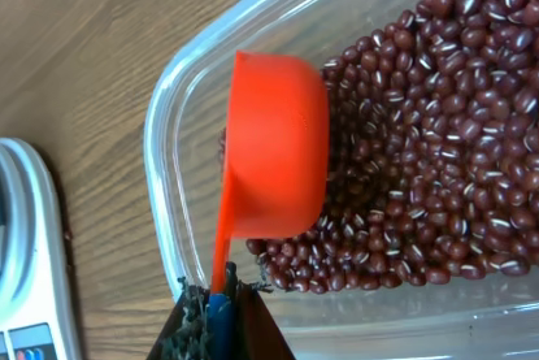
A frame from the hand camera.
The along-axis distance from the fingertips to the orange scoop at pixel column 274, row 150 works out to 31 millimeters.
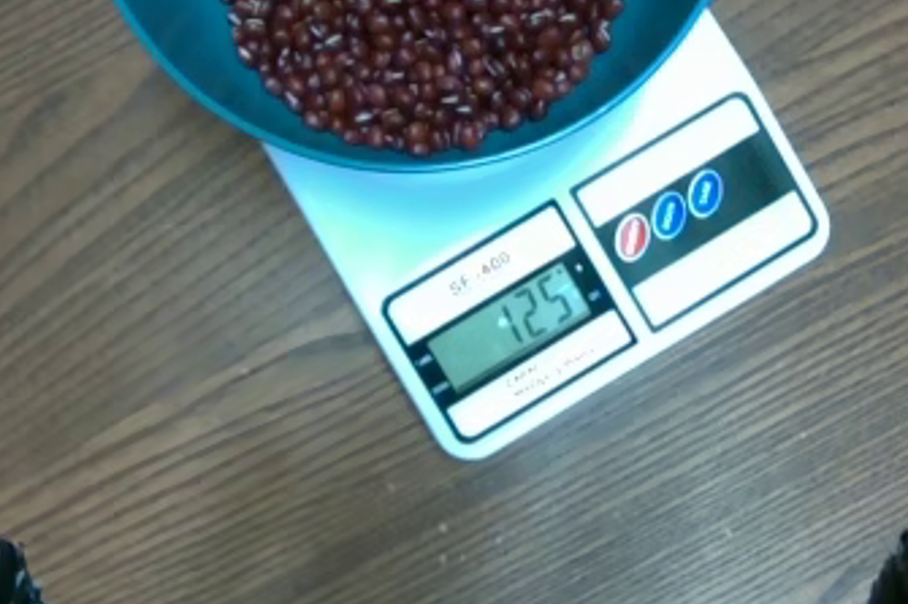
The along-axis distance from the fingertips to the scale at pixel column 584, row 280 works out to 193 millimeters.
